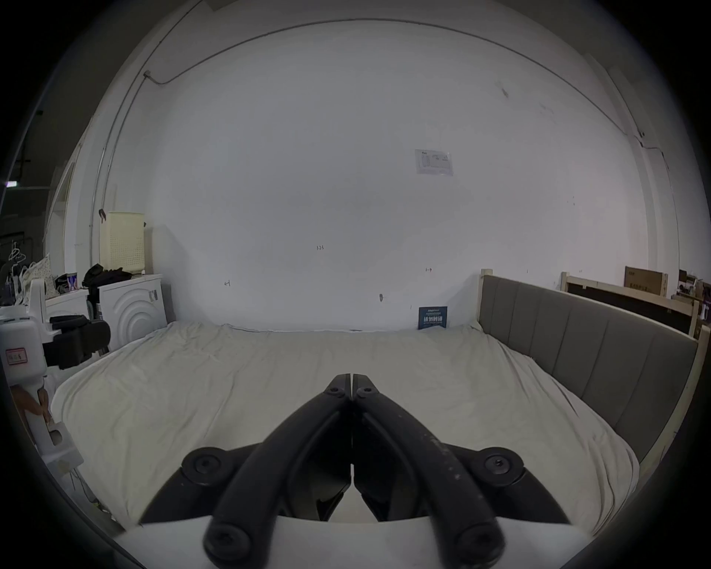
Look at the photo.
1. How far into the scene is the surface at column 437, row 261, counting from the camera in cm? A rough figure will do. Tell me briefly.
Depth: 114 centimeters.
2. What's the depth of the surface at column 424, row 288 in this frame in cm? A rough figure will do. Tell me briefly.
The surface at column 424, row 288 sits about 116 centimeters away.
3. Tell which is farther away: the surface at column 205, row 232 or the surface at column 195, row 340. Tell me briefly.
That's the surface at column 205, row 232.
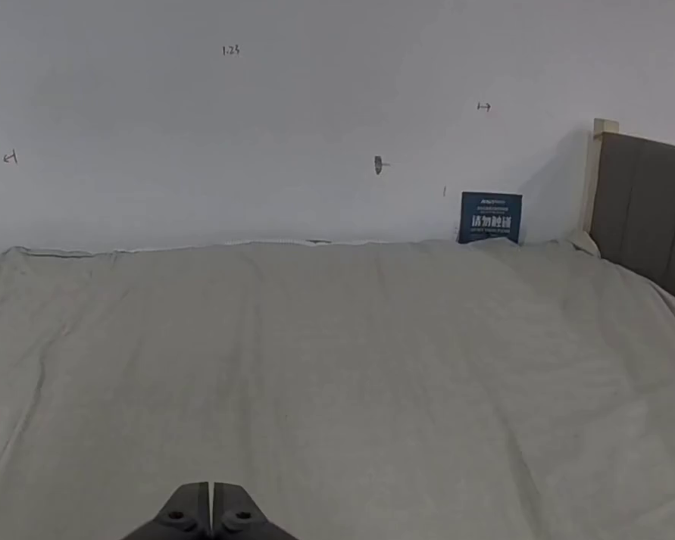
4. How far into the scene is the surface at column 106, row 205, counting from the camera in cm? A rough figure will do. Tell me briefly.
Depth: 100 centimeters.
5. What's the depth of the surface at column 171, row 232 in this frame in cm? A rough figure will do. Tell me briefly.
The surface at column 171, row 232 sits about 104 centimeters away.
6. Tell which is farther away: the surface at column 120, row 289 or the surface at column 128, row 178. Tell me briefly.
That's the surface at column 128, row 178.
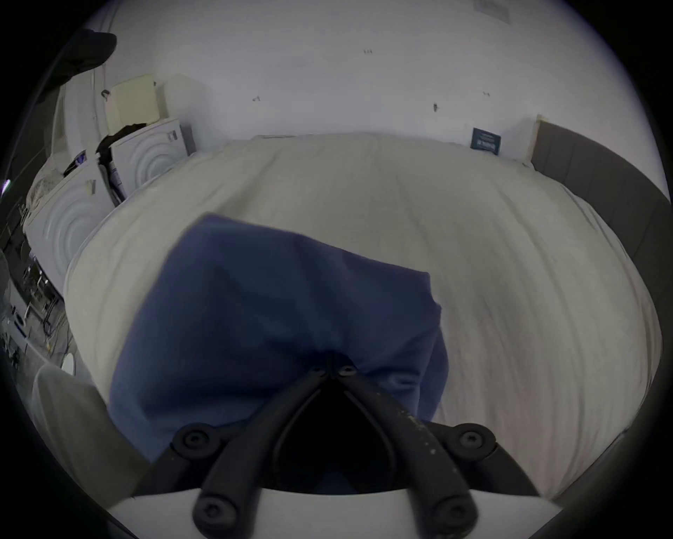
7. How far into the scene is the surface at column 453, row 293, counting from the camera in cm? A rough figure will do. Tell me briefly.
Depth: 15 centimeters.
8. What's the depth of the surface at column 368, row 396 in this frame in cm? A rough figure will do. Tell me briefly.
The surface at column 368, row 396 sits about 7 centimeters away.
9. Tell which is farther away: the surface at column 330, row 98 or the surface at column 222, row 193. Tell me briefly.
That's the surface at column 330, row 98.
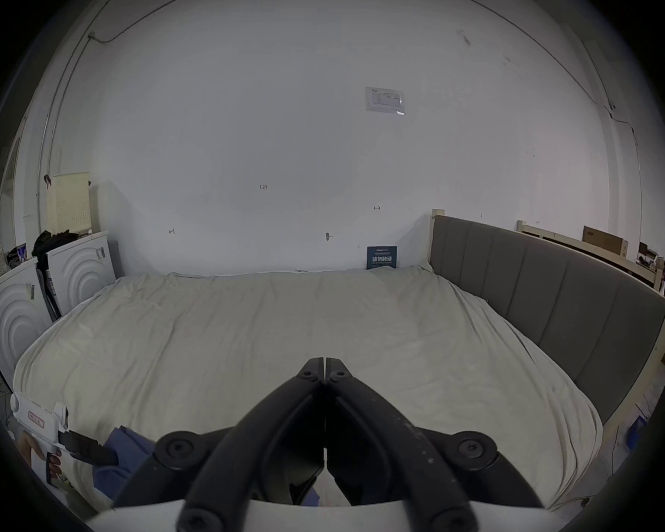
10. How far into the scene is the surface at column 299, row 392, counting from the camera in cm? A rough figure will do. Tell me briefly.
Depth: 7 centimeters.
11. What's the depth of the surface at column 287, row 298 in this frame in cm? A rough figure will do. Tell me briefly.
The surface at column 287, row 298 sits about 79 centimeters away.
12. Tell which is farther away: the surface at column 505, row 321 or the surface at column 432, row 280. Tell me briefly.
That's the surface at column 432, row 280.
